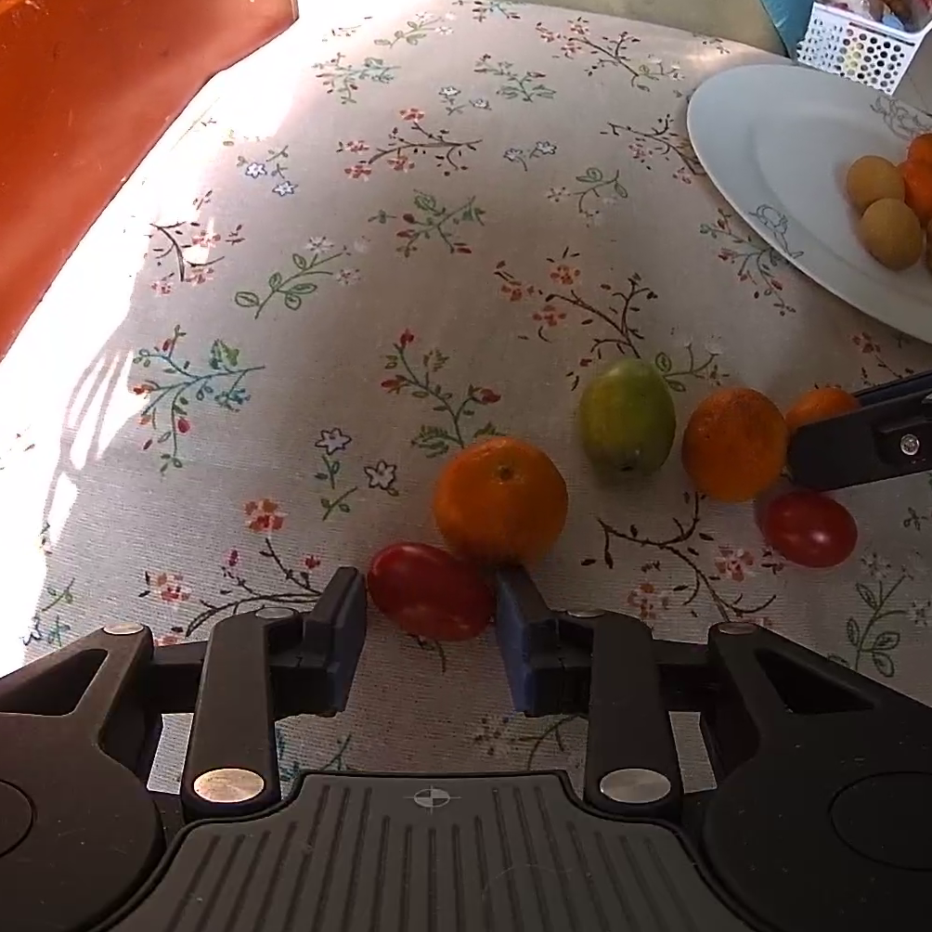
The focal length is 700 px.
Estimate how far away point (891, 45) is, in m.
0.920
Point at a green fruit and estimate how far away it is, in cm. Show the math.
Location: (626, 417)
Edges: (576, 418), (677, 418)
Apparent span = 677 - 576 = 101 px
Actual span ~ 2.8 cm
Distance = focal length * actual span / apparent span = 700 * 2.8 / 101 = 19.4 cm
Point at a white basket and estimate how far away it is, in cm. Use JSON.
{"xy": [860, 41], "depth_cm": 94.2}
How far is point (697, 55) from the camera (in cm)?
33.1
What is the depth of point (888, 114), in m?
0.297
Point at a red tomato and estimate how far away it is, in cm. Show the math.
Location: (431, 590)
Edges: (409, 635), (450, 553)
Apparent span = sqrt((450 - 409)**2 + (635 - 553)**2) = 92 px
Actual span ~ 2.2 cm
Distance = focal length * actual span / apparent span = 700 * 2.2 / 92 = 16.7 cm
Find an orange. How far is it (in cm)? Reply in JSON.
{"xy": [500, 502], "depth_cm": 16.1}
